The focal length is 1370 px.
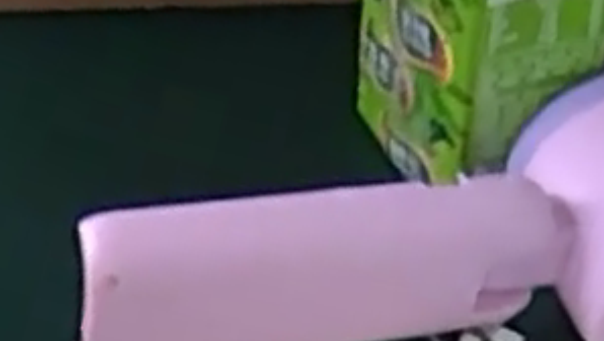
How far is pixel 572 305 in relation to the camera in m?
0.318

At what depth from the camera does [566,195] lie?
322 mm

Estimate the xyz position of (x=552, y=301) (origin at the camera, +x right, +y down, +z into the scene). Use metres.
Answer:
(0.060, 0.031, 0.330)

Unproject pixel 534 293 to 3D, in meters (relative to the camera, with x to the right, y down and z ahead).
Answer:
(0.055, 0.029, 0.326)

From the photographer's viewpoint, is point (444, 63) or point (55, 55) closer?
point (444, 63)

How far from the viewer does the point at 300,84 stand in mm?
416

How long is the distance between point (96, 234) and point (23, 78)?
0.501 ft

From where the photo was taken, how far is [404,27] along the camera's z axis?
0.347 meters

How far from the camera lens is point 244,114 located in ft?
1.381

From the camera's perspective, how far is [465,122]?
0.336 metres

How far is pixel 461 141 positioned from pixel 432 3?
0.120ft

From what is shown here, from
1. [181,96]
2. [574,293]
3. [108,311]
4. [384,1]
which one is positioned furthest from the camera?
[181,96]

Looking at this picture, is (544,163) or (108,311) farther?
(544,163)

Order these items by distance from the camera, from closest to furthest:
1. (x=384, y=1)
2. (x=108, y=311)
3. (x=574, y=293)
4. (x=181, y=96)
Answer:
1. (x=108, y=311)
2. (x=574, y=293)
3. (x=384, y=1)
4. (x=181, y=96)

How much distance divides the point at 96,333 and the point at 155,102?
0.133 metres

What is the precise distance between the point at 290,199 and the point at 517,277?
61 millimetres

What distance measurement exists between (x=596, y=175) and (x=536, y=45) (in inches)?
1.39

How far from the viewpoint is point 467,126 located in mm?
337

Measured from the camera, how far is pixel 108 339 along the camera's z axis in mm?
291

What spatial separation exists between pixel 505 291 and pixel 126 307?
0.301 ft

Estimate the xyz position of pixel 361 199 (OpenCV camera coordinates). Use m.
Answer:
(0.013, 0.006, 0.292)

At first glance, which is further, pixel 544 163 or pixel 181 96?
pixel 181 96

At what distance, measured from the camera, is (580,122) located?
326mm
